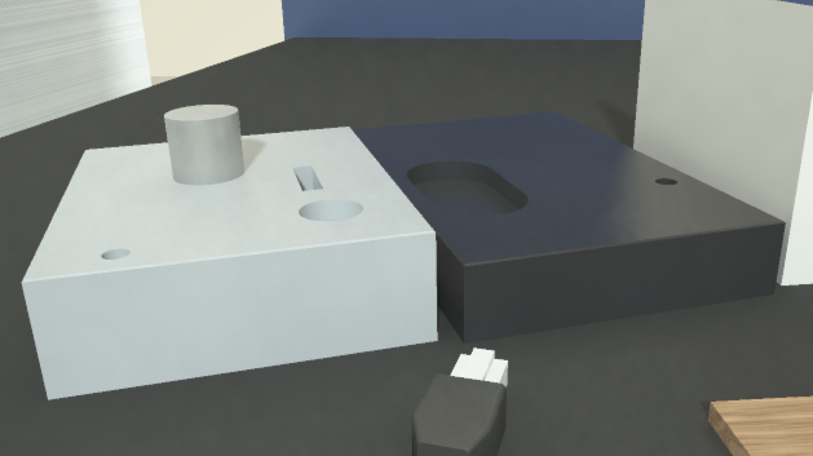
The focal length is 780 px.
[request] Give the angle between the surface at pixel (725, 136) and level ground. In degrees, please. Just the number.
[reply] 90
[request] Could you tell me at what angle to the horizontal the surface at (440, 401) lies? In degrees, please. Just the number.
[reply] 0
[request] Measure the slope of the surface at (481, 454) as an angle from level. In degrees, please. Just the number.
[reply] 90
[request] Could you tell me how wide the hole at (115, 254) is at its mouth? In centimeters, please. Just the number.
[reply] 0.7
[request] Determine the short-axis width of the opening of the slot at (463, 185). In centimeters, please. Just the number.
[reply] 3.2
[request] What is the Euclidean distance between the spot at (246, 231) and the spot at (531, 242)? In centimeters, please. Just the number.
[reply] 7.9
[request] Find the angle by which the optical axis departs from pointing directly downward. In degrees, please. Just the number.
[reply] 69
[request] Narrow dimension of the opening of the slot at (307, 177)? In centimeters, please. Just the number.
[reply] 0.7
